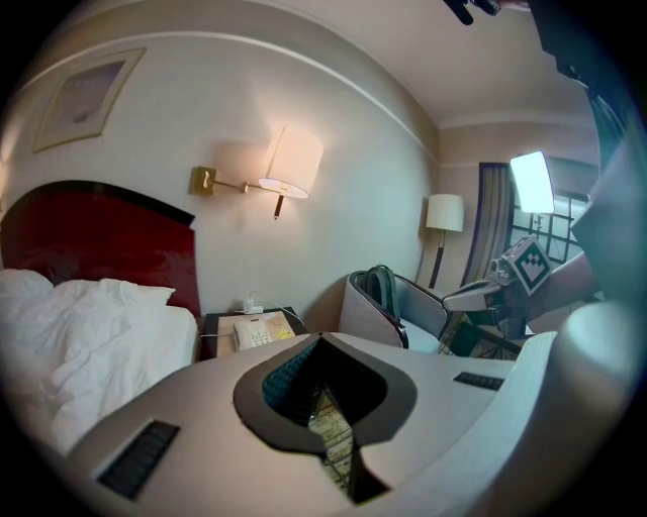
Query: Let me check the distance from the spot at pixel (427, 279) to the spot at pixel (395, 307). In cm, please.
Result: 121 cm
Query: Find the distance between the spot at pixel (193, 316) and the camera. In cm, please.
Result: 63 cm
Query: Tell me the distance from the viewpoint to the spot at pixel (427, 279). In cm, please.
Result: 188 cm
